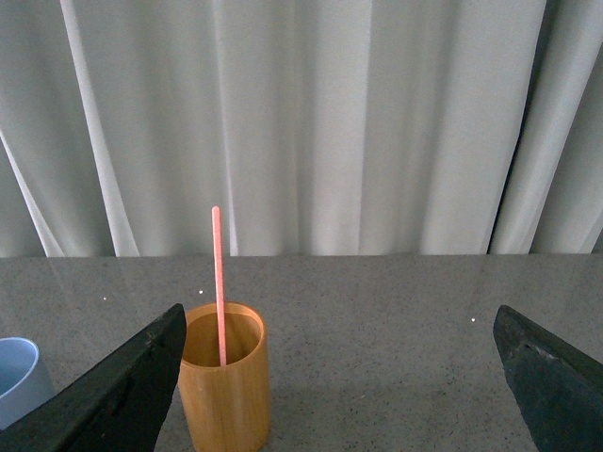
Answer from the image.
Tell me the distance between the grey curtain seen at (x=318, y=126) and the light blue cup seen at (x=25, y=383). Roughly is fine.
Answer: About 45 cm apart.
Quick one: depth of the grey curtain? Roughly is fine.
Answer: Maybe 55 cm.
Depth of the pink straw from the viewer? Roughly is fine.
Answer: Its depth is about 34 cm.
